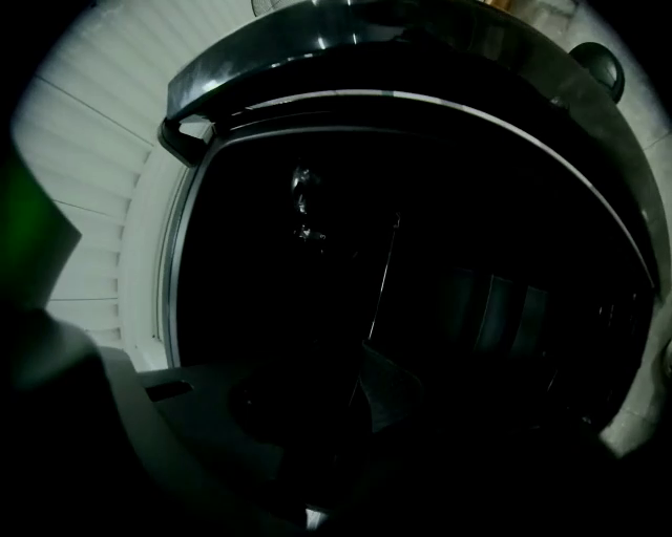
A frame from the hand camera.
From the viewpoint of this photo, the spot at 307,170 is 103 millimetres away.
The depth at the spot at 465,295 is 310 millimetres.
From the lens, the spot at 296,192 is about 111 millimetres away.
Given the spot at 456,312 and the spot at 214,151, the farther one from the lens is the spot at 456,312.
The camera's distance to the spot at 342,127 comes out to 68 millimetres.
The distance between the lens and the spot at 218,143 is 84 millimetres.
